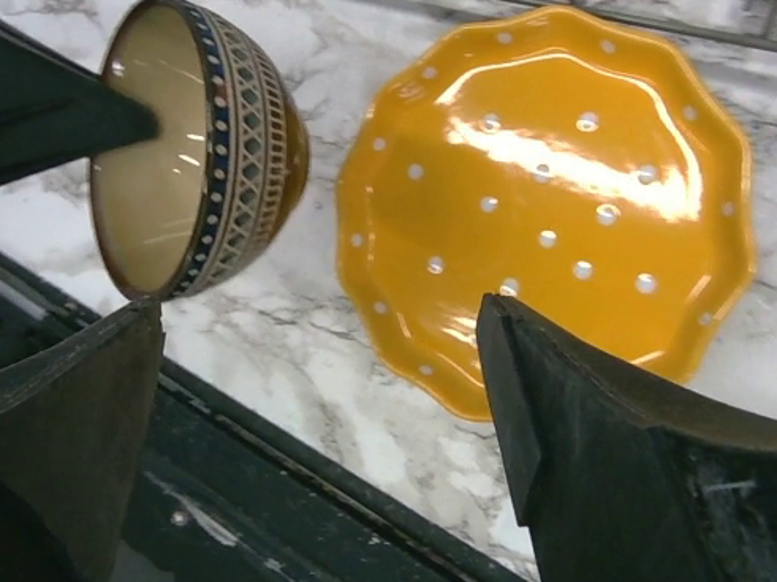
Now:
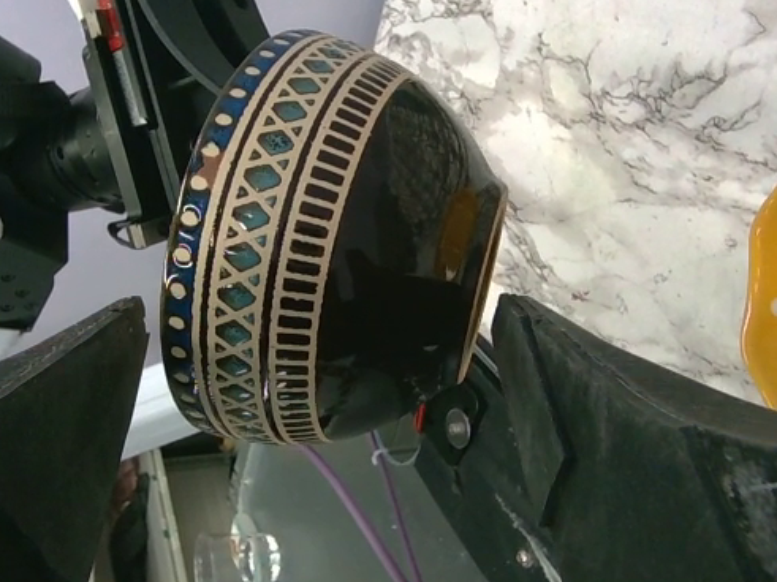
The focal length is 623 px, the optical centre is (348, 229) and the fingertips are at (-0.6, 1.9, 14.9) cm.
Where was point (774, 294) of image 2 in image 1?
[353, 231]
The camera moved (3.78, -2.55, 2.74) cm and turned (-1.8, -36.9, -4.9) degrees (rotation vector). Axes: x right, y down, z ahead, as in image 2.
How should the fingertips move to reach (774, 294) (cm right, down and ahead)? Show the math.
In image 1: (353, 231)
Lens distortion: small
With the camera's turn undone = (353, 231) rotated by (1.8, 36.9, 4.9) degrees = (824, 230)
Shift in y = 230 − 294 = -64 px
Pixels from centre = 230 − 229 = 1 px
Depth = (focal length × move down − pixels from centre × move ahead) / shift = (623 × (-2.55) − 1 × 2.74) / (-64) = (-1588.65 − 2.74) / (-64) = -1591.39 / (-64) = 24.9 cm
Right of the camera ≈ 17.3 cm
Down from the camera ≈ 2.7 cm
From the fingertips = (right, down, depth) − fingertips = (17.3, 2.7, 24.9) − (-0.6, 1.9, 14.9) = (17.9, 0.8, 10.0) cm
Between the fingers? no
